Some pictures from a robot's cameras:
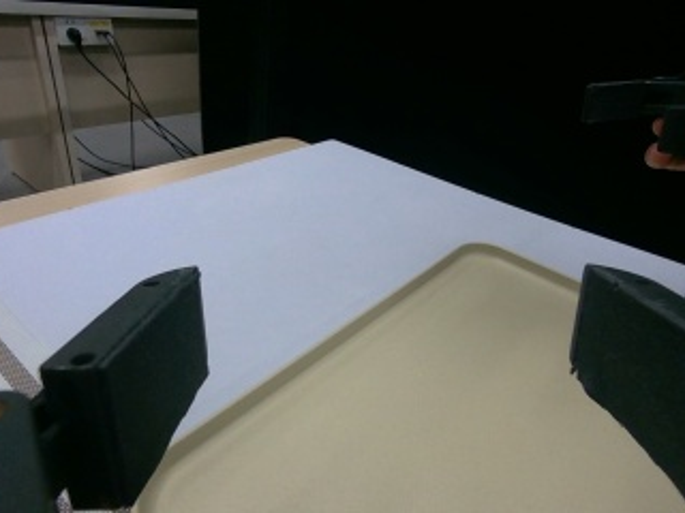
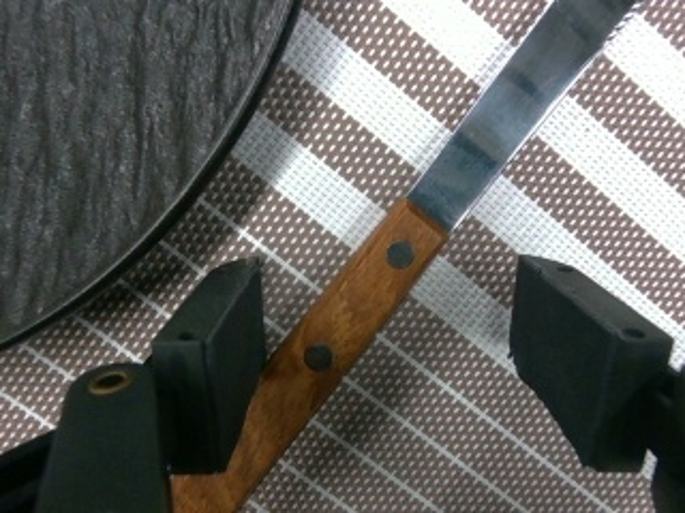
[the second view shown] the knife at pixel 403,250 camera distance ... 0.099m
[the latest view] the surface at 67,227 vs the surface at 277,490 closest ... The surface at 67,227
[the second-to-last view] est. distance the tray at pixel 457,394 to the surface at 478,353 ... 0.049m
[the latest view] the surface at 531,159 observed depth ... 0.107m
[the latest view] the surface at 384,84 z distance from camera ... 0.104m
